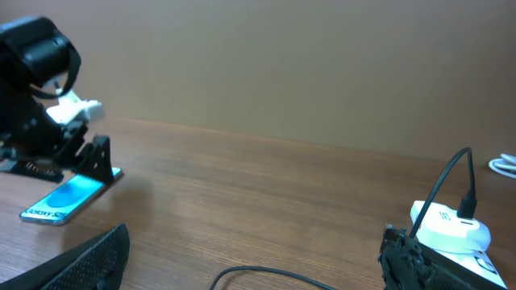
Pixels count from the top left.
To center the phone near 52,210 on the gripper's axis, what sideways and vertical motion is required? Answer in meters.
The in-plane displacement from the gripper axis to the phone near 52,210 amounts to 0.290 m to the left and 0.168 m down.
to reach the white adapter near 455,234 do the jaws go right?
yes
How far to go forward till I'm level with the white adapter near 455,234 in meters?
Something like 0.149 m.
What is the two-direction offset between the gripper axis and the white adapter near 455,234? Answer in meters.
Move the gripper 0.221 m to the right and 0.139 m down.
